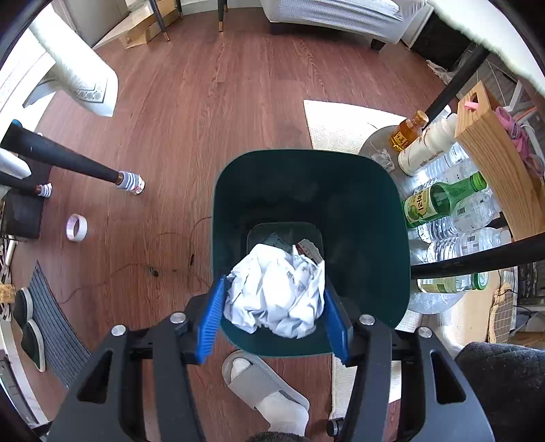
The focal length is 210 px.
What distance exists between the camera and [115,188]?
0.497 meters

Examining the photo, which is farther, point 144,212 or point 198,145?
point 198,145

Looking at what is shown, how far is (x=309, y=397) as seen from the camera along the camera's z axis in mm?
406

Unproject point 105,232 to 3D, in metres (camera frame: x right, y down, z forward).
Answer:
(-0.482, 0.020, 0.469)

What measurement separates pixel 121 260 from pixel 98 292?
0.463ft

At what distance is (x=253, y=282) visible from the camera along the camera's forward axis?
0.105 m

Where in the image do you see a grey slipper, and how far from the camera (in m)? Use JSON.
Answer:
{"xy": [262, 388], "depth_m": 0.348}

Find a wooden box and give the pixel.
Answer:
(494, 160)

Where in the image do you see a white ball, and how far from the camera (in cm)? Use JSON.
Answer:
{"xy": [276, 296], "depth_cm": 10.2}

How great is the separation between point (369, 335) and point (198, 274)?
1.504ft

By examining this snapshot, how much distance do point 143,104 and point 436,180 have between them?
91.6 centimetres

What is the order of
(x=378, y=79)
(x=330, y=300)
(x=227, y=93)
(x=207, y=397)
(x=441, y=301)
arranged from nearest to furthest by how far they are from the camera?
(x=330, y=300) < (x=441, y=301) < (x=207, y=397) < (x=227, y=93) < (x=378, y=79)

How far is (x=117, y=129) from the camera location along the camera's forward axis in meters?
0.542

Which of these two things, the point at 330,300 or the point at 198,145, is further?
the point at 198,145

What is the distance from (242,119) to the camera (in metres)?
0.563

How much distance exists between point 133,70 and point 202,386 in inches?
50.04

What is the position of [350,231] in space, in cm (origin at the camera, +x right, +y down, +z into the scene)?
(14.3, 1.1, 35.6)

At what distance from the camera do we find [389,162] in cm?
40.6

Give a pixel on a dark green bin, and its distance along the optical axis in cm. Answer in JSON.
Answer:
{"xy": [368, 218], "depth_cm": 29.4}

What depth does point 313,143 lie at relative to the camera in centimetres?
55.4

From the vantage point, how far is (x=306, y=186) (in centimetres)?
31.5
